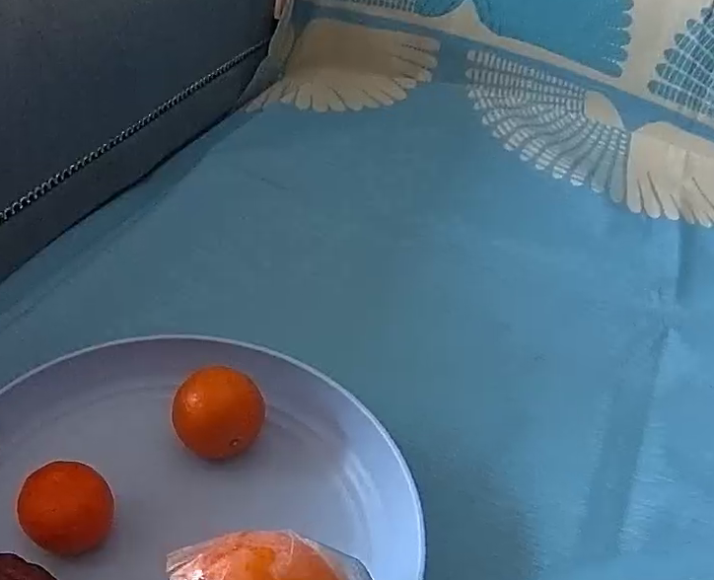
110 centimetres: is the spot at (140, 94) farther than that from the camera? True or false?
false

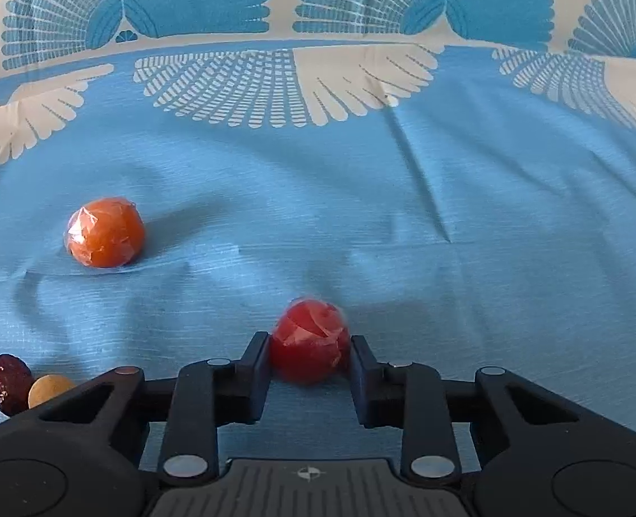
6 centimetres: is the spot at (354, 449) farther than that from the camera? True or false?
true

